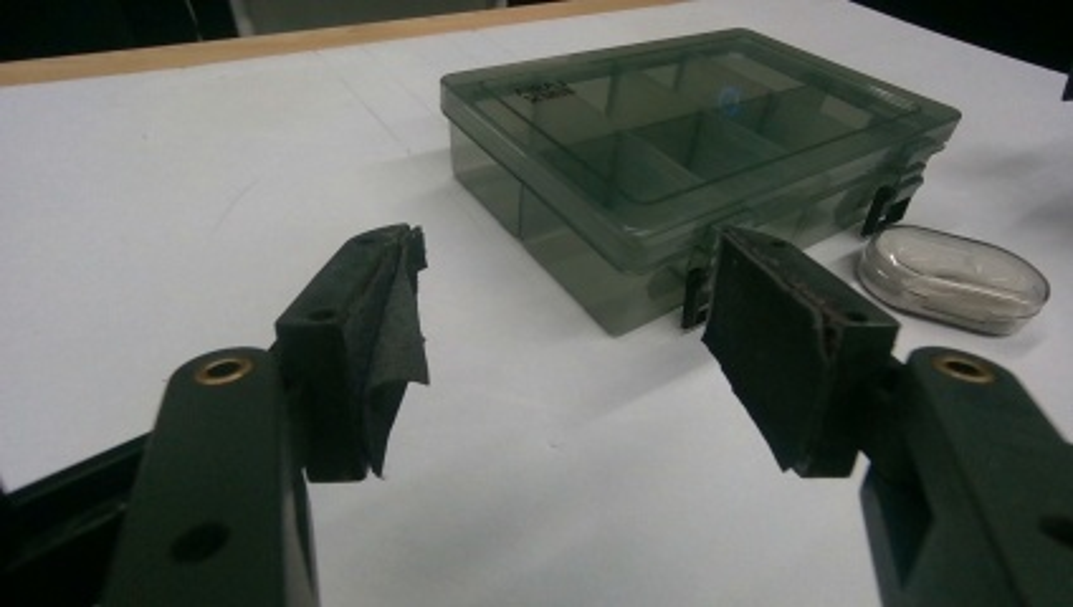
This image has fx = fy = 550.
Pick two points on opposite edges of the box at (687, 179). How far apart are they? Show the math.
Physical span ~ 20.6 cm
Edge pixels: (488, 211), (944, 140)
Apparent span = sqrt((944 - 488)**2 + (211 - 140)**2) = 461 px
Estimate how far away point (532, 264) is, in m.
0.223
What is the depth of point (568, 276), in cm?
20.7
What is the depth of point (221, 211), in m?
0.232
